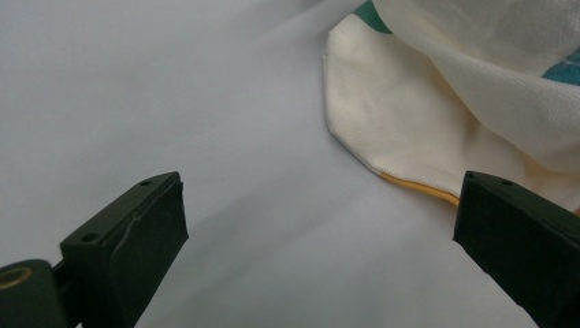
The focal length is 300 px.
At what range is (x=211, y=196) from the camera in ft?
0.429

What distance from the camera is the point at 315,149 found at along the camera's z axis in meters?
0.144

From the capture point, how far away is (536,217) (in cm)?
6.6

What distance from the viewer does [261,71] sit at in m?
0.150

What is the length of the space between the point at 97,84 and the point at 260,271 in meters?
0.113

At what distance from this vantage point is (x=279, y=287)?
12.5 centimetres

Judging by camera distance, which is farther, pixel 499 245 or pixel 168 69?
pixel 168 69

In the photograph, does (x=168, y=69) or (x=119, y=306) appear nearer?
(x=119, y=306)

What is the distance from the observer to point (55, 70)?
0.443 feet

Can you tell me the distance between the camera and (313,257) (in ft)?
0.428

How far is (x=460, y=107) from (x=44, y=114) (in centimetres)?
19.2

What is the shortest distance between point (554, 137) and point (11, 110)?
21.7cm

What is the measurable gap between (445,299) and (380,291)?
0.031 metres

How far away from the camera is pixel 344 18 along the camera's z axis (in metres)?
0.166

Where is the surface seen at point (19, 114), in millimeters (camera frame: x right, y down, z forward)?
(-117, -22, 128)

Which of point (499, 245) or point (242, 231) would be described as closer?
point (499, 245)

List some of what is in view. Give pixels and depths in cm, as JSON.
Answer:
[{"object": "bare counter", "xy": [170, 103], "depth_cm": 13.9}]

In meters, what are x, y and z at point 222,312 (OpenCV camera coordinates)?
(-0.027, 0.060, 0.120)
